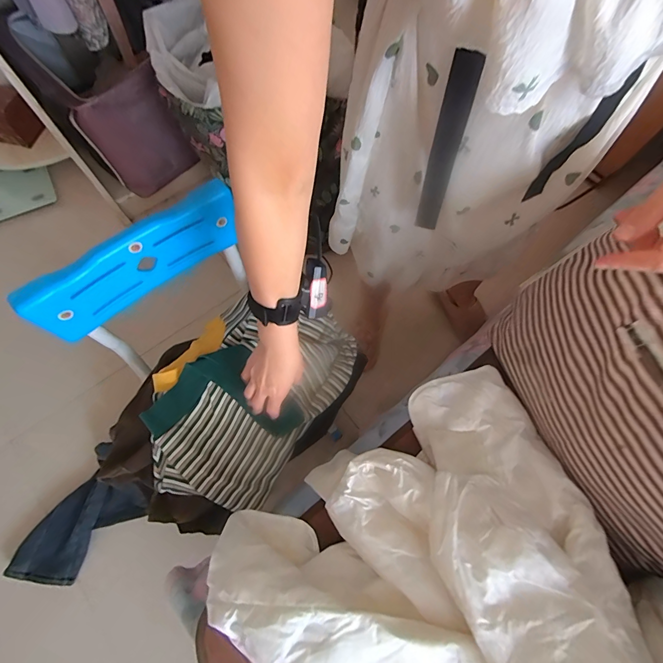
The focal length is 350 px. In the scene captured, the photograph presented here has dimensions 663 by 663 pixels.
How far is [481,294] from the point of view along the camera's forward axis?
105.1 centimetres

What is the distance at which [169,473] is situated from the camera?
57.1 centimetres

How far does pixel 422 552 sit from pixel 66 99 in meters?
1.59

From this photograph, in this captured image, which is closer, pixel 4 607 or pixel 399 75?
pixel 399 75

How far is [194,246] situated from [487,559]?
1.928 feet

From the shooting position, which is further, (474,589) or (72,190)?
(72,190)

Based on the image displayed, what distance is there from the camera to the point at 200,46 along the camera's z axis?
2.785 feet

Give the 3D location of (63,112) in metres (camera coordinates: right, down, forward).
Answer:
(-0.882, -0.723, 1.152)

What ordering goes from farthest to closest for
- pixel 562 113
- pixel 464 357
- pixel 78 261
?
pixel 464 357, pixel 78 261, pixel 562 113

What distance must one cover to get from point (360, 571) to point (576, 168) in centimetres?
62.0

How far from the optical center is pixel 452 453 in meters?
0.50

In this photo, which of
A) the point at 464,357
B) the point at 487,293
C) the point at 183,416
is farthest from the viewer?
the point at 487,293

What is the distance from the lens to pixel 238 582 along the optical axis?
398 millimetres

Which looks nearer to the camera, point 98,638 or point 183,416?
point 183,416

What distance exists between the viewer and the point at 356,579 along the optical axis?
45.4cm

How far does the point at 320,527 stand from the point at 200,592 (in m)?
0.24

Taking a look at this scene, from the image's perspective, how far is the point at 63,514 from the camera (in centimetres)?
89.9

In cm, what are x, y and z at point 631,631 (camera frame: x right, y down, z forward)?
(34.0, 34.0, 39.6)

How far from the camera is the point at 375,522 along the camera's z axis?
464mm

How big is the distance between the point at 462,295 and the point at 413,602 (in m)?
0.90

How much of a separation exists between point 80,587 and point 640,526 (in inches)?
48.24

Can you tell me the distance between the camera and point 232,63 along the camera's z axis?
20.5cm

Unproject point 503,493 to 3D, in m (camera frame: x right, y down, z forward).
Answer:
(0.230, 0.218, 0.469)
